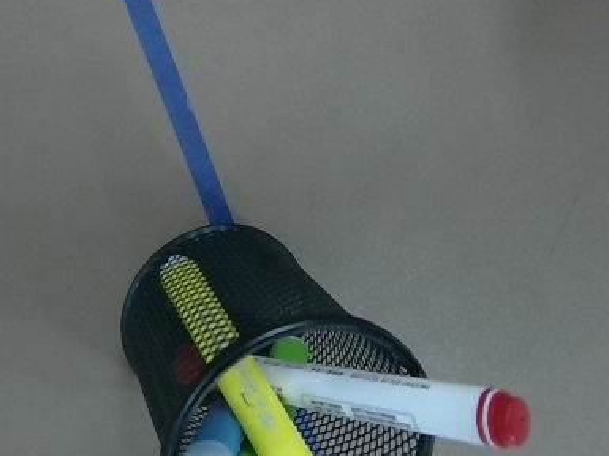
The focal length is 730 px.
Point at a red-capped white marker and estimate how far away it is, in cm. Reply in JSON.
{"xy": [450, 410], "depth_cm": 20.3}
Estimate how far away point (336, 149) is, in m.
0.311
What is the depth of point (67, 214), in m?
0.285
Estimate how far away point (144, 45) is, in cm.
27.8
